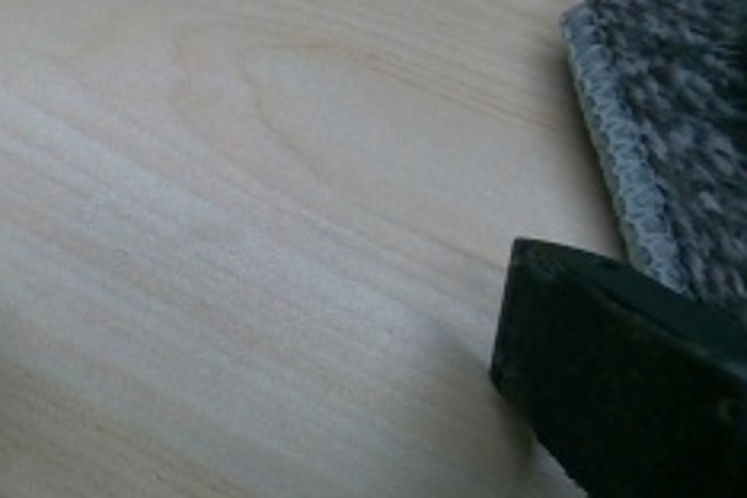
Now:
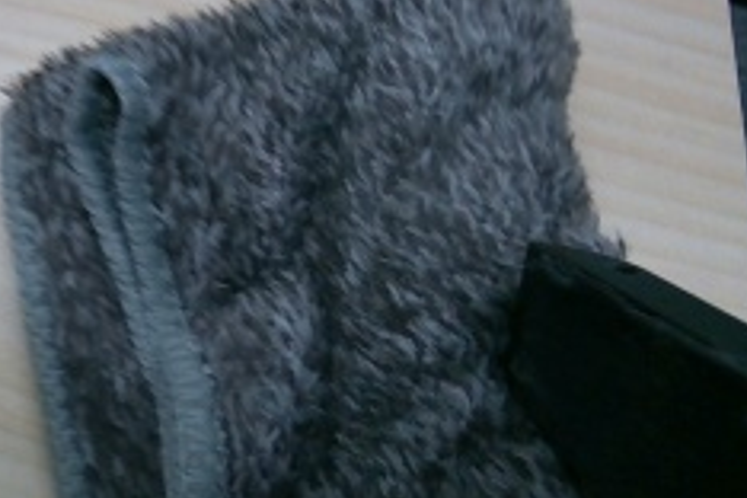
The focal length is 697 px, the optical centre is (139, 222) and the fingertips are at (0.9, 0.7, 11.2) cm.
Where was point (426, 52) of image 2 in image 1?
out of view
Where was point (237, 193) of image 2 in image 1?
out of view
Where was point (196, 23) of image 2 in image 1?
out of view
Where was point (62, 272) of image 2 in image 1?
[695, 194]
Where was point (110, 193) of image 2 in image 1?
out of view
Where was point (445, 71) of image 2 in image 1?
out of view
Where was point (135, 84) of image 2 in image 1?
out of view
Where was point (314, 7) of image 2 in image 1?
out of view
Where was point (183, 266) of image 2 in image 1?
out of view
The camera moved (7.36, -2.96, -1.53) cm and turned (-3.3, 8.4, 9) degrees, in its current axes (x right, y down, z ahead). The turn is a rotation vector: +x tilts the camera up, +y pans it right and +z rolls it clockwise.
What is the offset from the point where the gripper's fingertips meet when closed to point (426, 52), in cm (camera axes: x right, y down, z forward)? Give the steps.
Same point in image 1: out of view, so can't triangulate
Depth: about 12.0 cm
Right of the camera = (x - centre x) * depth / focal length = (426 - 139) * 12.0 / 697 = 4.9 cm
Down from the camera = (y - centre y) * depth / focal length = (52 - 222) * 12.0 / 697 = -2.9 cm
Offset = (right, down, depth) - fingertips = (4.9, -2.9, 12.0) - (0.9, 0.7, 11.2) = (4.0, -3.6, 0.8) cm
Is that point where the fingertips would close? no
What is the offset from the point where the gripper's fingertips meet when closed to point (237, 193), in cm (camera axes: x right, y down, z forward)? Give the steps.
Same point in image 1: out of view, so can't triangulate
Depth: about 11.1 cm
Right of the camera = (x - centre x) * depth / focal length = (237 - 139) * 11.1 / 697 = 1.6 cm
Down from the camera = (y - centre y) * depth / focal length = (193 - 222) * 11.1 / 697 = -0.5 cm
Offset = (right, down, depth) - fingertips = (1.6, -0.5, 11.1) - (0.9, 0.7, 11.2) = (0.7, -1.2, -0.1) cm
Is that point where the fingertips would close? maybe
